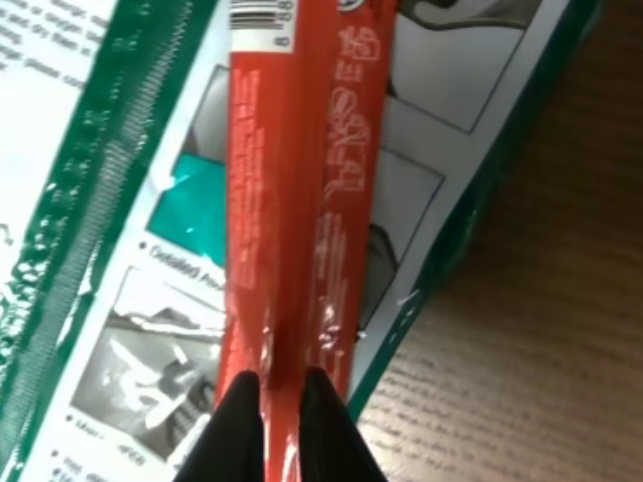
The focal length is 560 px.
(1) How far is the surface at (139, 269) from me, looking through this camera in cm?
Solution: Roughly 11.9 centimetres.
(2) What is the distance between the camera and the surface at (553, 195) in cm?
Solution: Roughly 11.6 centimetres.
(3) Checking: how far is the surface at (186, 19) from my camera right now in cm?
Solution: Roughly 10.7 centimetres.
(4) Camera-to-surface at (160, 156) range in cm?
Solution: Roughly 11.4 centimetres.
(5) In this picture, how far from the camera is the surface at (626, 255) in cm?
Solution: Roughly 11.5 centimetres.
